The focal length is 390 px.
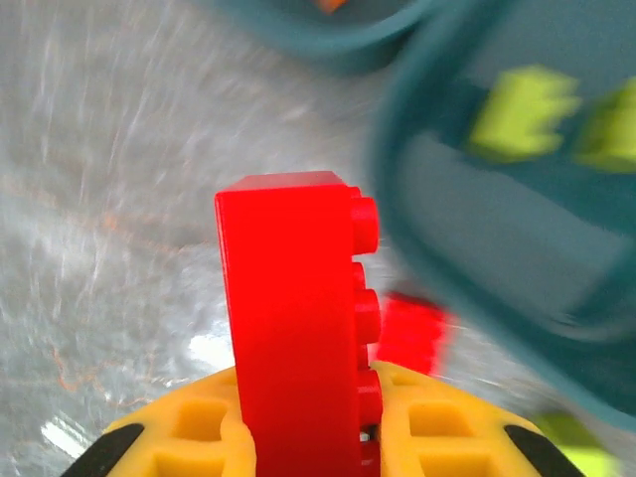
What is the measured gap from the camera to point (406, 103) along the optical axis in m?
0.153

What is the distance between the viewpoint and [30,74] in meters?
0.224

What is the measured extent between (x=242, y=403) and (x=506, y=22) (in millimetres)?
203

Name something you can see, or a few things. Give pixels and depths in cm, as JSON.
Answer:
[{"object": "red brick", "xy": [293, 329], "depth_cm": 5.9}]

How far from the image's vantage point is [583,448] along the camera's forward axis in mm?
162

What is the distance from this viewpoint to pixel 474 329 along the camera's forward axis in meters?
0.194

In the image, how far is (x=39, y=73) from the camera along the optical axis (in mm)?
224

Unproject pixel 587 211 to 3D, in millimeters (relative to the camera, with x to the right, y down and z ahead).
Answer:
(126, -11, 182)

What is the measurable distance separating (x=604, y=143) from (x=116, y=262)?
0.824 ft

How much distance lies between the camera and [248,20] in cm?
20.3

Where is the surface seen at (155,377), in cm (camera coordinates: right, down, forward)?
(-9.5, 8.1, 22.1)

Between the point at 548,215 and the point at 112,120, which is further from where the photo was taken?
the point at 112,120

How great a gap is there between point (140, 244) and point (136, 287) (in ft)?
0.081

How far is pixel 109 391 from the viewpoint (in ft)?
0.741

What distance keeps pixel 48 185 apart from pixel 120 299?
0.080 metres

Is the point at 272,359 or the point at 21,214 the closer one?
the point at 272,359

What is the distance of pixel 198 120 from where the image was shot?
0.211m

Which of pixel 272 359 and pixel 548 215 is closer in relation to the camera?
pixel 272 359
